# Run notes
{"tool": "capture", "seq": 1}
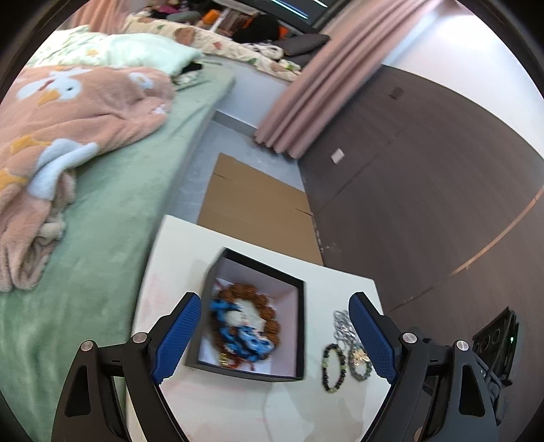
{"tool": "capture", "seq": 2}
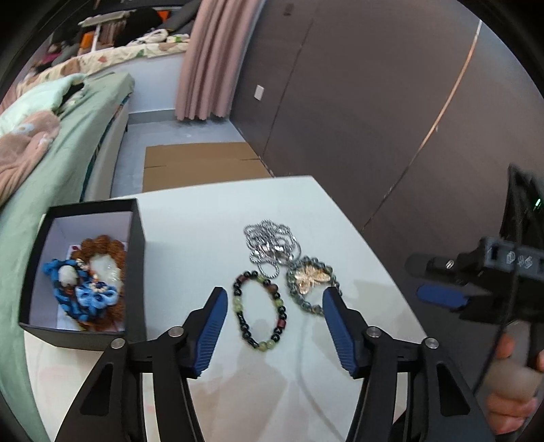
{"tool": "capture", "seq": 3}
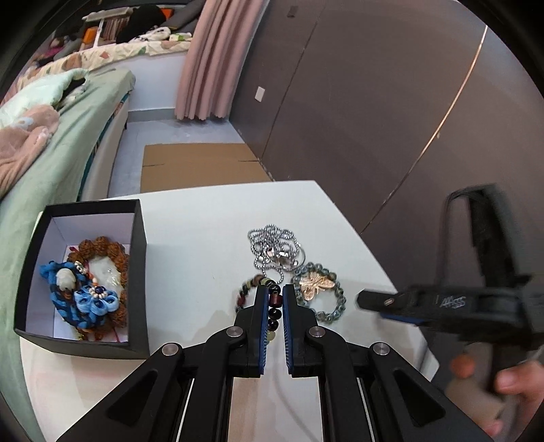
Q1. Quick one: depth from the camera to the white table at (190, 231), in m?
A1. Seen from the camera, the white table at (190, 231) lies at a depth of 0.212 meters.

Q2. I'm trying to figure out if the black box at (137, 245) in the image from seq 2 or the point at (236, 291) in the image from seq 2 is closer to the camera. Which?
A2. Between the black box at (137, 245) in the image from seq 2 and the point at (236, 291) in the image from seq 2, the one closer to the camera is the black box at (137, 245) in the image from seq 2.

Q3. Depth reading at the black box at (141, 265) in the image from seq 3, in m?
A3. From where the picture was taken, the black box at (141, 265) in the image from seq 3 is about 0.146 meters away.

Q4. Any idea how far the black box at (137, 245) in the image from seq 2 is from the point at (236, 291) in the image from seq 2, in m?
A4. The real-world distance between the black box at (137, 245) in the image from seq 2 and the point at (236, 291) in the image from seq 2 is approximately 0.099 meters.

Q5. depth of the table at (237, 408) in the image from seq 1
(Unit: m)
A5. The table at (237, 408) in the image from seq 1 sits 0.160 meters from the camera.

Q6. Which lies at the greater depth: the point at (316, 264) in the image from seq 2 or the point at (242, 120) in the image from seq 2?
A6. When the point at (316, 264) in the image from seq 2 and the point at (242, 120) in the image from seq 2 are compared by camera distance, the farther is the point at (242, 120) in the image from seq 2.

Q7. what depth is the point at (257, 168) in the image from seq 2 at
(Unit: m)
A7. The point at (257, 168) in the image from seq 2 sits 1.142 meters from the camera.

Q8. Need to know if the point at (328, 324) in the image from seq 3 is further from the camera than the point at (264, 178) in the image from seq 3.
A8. No

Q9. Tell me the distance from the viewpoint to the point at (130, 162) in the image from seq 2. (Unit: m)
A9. The estimated depth of the point at (130, 162) in the image from seq 2 from the camera is 0.892 meters.

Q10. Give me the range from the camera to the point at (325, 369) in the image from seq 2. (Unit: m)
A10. From where the picture was taken, the point at (325, 369) in the image from seq 2 is about 0.159 meters away.

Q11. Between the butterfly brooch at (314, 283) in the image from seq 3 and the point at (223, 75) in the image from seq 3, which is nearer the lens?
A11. Out of the point at (223, 75) in the image from seq 3 and the butterfly brooch at (314, 283) in the image from seq 3, closest to the camera is the butterfly brooch at (314, 283) in the image from seq 3.

